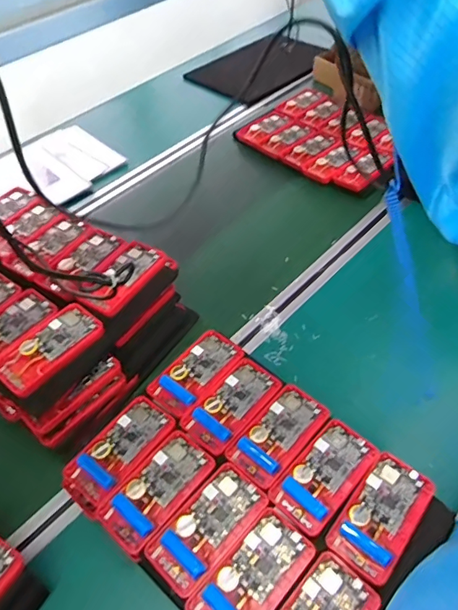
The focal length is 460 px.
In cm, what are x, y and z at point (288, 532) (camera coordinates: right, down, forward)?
(5.9, 22.5, 45.8)

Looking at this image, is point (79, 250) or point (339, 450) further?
point (79, 250)

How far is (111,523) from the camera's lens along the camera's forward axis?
1.547ft

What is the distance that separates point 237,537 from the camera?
0.46m

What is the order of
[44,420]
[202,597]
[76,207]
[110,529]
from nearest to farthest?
[202,597]
[110,529]
[44,420]
[76,207]

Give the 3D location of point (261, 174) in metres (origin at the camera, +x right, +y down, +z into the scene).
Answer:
(0.077, -0.307, 1.090)

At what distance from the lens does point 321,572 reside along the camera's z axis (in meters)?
0.44

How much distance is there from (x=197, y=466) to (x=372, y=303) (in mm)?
325

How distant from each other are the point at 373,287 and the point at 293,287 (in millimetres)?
133

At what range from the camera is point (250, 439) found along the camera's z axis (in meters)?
0.52

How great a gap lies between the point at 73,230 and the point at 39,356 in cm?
22.0

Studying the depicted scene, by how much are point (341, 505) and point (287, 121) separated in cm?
83.5

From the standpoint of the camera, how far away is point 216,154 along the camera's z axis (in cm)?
106.0

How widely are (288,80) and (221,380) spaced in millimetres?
852

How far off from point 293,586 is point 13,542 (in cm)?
31.2

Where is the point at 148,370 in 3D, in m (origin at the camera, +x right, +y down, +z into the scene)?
(-0.113, 0.091, 0.646)

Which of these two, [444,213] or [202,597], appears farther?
[202,597]

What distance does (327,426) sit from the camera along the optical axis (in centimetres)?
53.1

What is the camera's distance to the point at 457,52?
0.28m

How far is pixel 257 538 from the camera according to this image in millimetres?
457

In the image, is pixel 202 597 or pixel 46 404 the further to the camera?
pixel 46 404

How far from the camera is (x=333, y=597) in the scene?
423 mm

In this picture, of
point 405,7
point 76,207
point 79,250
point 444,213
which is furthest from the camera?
point 76,207
